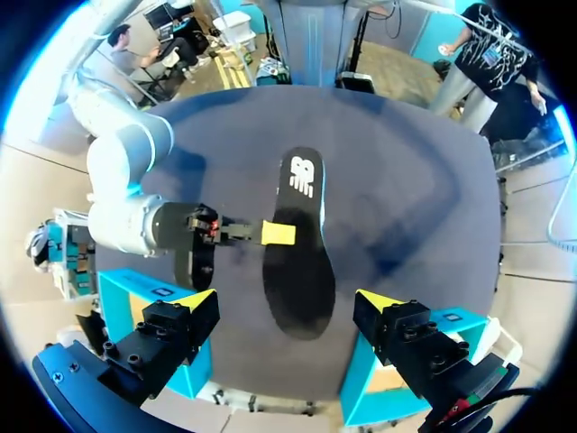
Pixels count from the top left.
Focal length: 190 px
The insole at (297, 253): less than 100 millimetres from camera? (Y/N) N.
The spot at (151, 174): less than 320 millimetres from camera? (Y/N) N.
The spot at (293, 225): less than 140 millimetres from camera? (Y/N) N.
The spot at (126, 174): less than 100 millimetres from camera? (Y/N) N.
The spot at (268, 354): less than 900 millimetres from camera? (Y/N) Y.
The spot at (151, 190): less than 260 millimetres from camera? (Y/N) N.
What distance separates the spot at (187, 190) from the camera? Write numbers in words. Four hundred eighty-nine millimetres.
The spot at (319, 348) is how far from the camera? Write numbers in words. Four hundred twelve millimetres.
